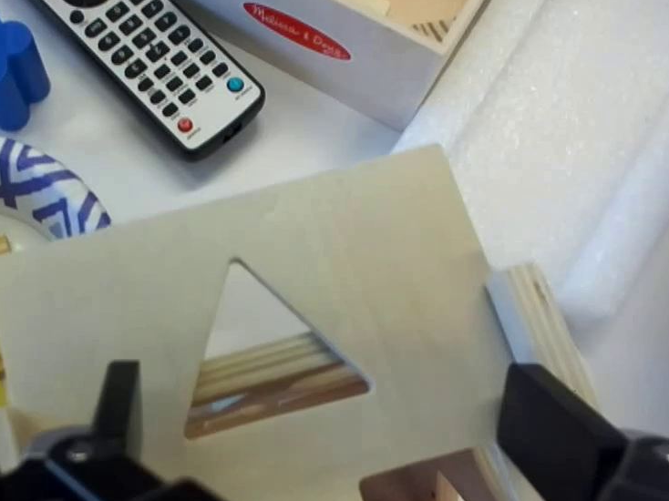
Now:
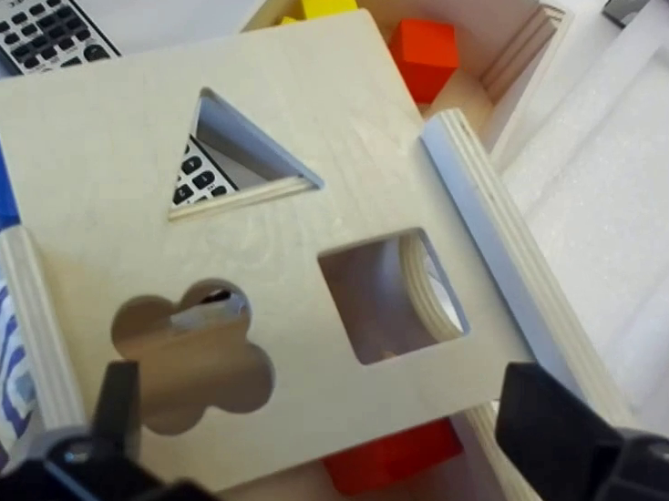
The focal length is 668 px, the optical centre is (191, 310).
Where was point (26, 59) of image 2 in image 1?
out of view
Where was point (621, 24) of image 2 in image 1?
out of view
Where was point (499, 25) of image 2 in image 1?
out of view
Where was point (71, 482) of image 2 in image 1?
on the gripper
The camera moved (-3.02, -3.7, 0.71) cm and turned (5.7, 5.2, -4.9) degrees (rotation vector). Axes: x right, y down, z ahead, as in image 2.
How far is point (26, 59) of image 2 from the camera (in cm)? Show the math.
In image 1: out of view, so can't triangulate
Estimated depth ≈ 33.2 cm
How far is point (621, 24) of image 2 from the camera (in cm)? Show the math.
In image 1: out of view, so can't triangulate
Estimated depth ≈ 39.8 cm
